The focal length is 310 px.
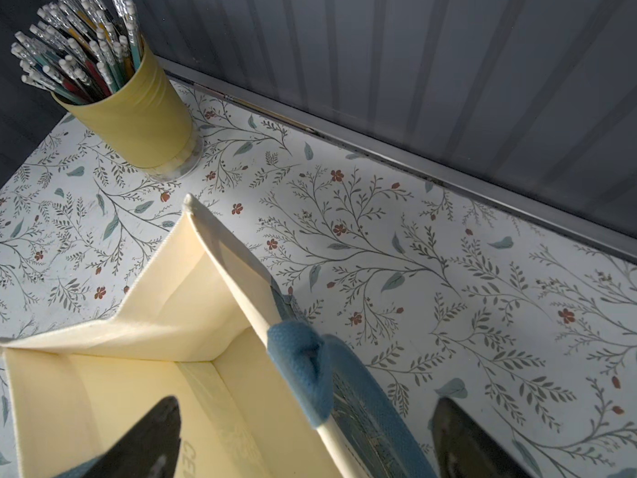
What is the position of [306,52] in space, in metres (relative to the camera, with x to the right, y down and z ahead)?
(-0.016, -0.226, 0.398)

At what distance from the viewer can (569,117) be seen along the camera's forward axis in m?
0.308

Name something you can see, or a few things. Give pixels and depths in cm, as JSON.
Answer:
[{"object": "yellow pencil cup", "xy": [131, 109], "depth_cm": 32.5}]

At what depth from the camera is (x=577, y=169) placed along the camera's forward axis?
0.346 m

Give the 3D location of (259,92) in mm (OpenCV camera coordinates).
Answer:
(-98, -224, 498)

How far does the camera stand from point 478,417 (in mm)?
310

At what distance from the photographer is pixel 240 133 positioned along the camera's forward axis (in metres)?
0.467

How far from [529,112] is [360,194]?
0.196 m

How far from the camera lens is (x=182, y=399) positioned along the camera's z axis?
21.7cm

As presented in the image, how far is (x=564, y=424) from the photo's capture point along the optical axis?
0.301m

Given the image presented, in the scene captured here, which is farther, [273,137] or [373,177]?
[273,137]

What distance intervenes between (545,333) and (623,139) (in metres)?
0.189

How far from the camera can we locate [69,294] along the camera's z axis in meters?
0.409

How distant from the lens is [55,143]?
50.9 cm

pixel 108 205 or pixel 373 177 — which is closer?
pixel 373 177

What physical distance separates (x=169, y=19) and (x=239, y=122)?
7.43 inches

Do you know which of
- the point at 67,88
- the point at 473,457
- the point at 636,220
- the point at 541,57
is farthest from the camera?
the point at 636,220

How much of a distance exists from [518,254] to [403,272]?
0.132 metres
